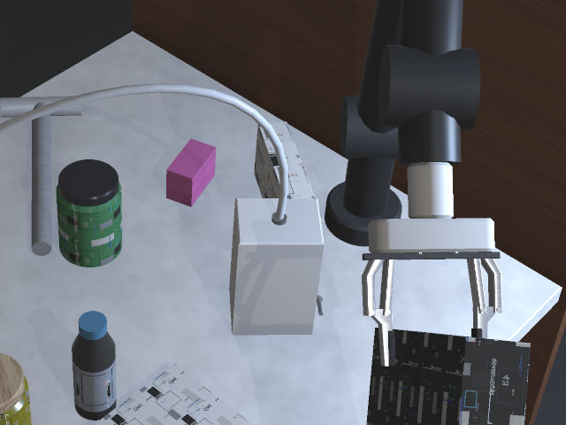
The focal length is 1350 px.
Could you check if the bottle @ 94,367 is closer to the camera than 0.6 m? Reply YES or NO. NO
If I'm looking through this camera, how far away is the jar @ 89,213 in m? A rough figure will do. Close to 1.6 m.
depth from camera for pixel 287,263
In m, please. A rough figure will do. About 1.5 m from the camera.
Which sits closer to the camera, pixel 101,366 or the block @ 190,173, in this frame? Looks like pixel 101,366.
